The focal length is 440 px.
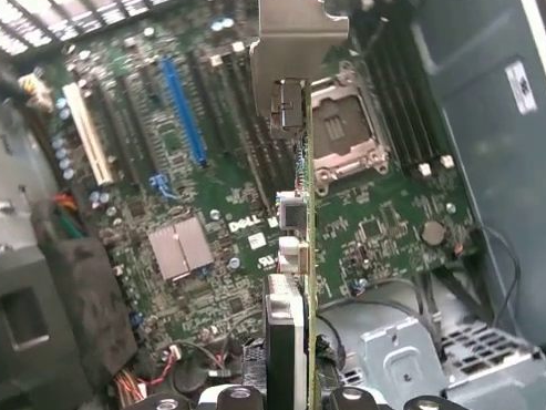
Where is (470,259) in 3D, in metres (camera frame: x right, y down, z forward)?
(0.179, 0.050, 0.394)

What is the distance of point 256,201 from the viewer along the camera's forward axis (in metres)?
0.38

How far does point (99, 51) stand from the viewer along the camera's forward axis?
373 millimetres

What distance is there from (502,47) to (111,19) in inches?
11.61

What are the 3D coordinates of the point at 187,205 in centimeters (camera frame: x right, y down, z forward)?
(-7.3, 0.1, 37.2)

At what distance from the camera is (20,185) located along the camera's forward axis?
1.013 ft

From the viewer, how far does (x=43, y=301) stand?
24.4 cm

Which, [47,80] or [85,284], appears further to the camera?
[47,80]

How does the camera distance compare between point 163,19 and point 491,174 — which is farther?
point 163,19

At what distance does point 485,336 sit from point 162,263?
276 millimetres

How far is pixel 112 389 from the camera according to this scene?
1.002 ft

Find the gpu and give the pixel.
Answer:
(287, 321)

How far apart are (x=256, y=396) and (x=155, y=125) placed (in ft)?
1.01

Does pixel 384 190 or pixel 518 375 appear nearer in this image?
pixel 518 375

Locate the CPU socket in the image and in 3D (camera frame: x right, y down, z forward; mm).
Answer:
(339,123), at (57, -69, 377)

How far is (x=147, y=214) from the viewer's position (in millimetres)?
371

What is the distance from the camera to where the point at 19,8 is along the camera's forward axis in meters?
0.30

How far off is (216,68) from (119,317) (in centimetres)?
21.5

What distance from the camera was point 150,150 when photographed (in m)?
0.37
